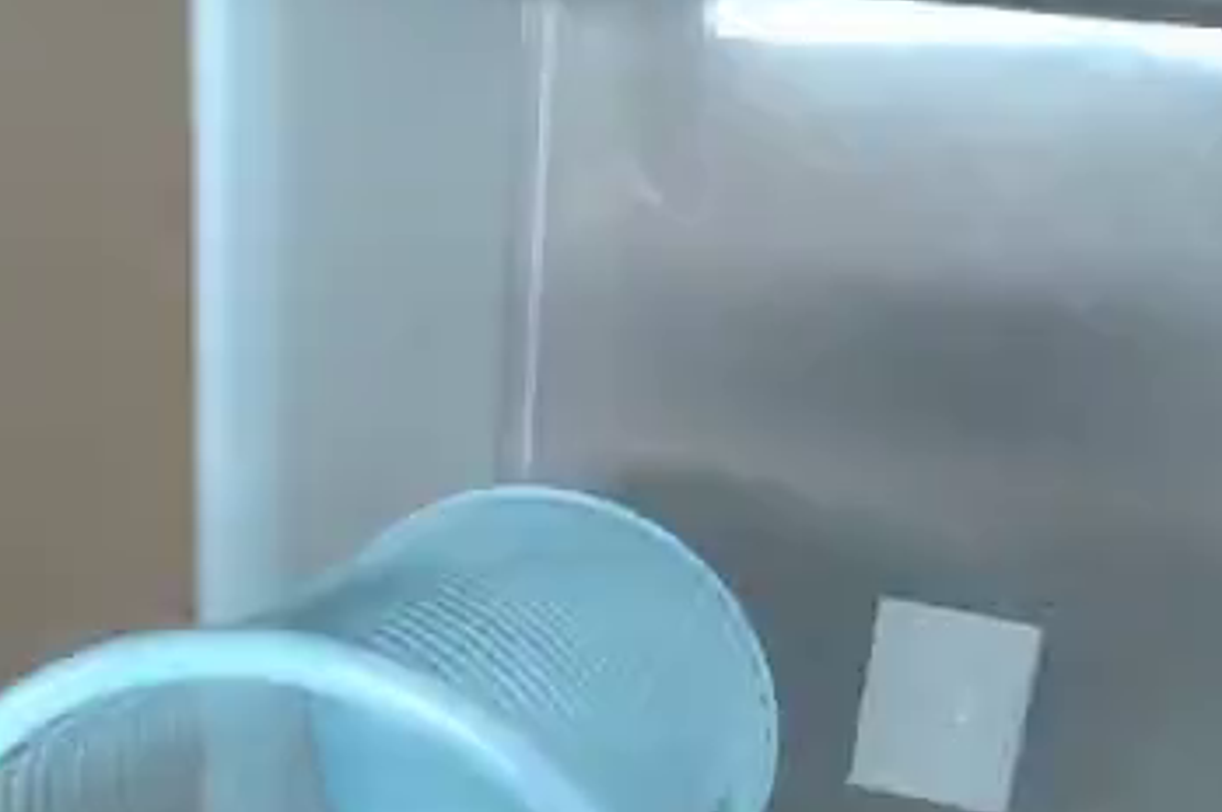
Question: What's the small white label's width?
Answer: 3.5 centimetres

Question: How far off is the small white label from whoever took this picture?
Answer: 29.9 centimetres

